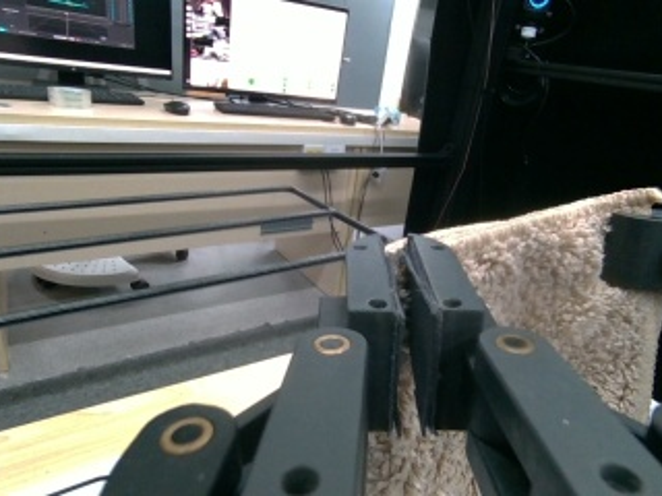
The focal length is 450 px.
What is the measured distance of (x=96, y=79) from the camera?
1.629 metres

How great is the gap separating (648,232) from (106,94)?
5.234ft

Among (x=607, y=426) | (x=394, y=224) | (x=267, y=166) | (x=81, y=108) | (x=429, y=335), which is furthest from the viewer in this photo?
(x=394, y=224)

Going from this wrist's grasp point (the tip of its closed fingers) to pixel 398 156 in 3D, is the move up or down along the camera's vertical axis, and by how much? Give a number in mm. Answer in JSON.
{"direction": "up", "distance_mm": 291}

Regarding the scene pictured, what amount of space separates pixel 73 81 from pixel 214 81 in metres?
0.456

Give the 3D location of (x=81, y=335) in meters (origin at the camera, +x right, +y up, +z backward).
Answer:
(-0.827, -0.292, -1.517)

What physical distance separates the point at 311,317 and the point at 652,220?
1.679 metres

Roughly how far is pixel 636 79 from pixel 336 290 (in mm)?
1245

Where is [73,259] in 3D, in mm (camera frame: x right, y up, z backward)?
(-740, -33, -1315)

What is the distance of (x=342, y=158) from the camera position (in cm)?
125.3

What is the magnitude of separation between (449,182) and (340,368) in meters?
1.522

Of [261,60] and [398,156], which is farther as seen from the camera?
[261,60]

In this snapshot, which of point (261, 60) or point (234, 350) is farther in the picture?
point (261, 60)

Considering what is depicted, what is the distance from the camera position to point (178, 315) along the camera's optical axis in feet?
5.555

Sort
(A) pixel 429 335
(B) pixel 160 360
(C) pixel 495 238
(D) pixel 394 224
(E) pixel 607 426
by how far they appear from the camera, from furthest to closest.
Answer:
(D) pixel 394 224, (B) pixel 160 360, (C) pixel 495 238, (A) pixel 429 335, (E) pixel 607 426

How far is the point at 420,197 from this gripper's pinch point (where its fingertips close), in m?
1.487

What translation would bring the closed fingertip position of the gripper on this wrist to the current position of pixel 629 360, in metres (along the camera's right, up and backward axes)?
(0.094, -0.033, -0.045)

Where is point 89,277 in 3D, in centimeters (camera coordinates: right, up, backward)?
(-88.3, -11.0, -167.8)

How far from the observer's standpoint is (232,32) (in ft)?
5.309

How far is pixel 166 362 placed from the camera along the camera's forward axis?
4.742 ft

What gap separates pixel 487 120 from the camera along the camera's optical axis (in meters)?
1.460

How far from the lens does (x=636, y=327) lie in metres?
0.158

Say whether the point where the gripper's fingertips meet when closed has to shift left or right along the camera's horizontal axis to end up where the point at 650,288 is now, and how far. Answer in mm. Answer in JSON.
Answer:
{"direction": "right", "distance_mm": 91}

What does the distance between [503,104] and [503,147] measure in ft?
0.470

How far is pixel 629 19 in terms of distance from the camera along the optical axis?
1175 mm

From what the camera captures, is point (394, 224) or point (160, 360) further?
point (394, 224)

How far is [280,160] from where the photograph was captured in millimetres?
1154
